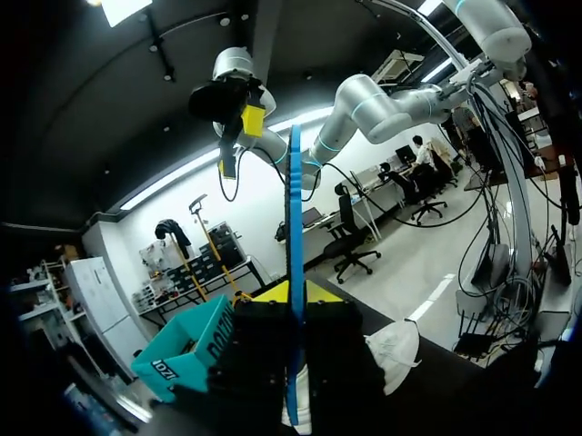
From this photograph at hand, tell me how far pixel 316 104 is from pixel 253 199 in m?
2.323

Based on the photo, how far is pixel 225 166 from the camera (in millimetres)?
273

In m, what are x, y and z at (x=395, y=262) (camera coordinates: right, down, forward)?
(1.158, 0.574, 1.966)

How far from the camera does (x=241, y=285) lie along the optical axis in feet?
10.369

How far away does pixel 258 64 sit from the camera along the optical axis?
208.1 centimetres

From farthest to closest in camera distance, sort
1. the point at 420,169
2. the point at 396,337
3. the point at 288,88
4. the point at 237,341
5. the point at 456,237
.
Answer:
the point at 288,88 > the point at 420,169 > the point at 456,237 > the point at 396,337 > the point at 237,341

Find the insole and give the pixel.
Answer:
[295, 227]

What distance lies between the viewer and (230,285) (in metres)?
3.104

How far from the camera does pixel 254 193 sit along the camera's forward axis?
325.4 cm

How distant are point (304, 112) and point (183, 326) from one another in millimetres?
3678

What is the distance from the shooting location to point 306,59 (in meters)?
2.704

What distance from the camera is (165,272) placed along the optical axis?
9.012ft

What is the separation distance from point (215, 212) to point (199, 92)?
3134mm

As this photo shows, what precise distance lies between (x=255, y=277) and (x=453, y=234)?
2932 millimetres

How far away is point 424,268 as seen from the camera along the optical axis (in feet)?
4.946

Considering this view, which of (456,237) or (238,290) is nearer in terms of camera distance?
(456,237)

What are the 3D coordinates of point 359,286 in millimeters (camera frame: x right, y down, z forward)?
(707, 804, 1925)

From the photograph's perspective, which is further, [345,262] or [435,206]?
[435,206]
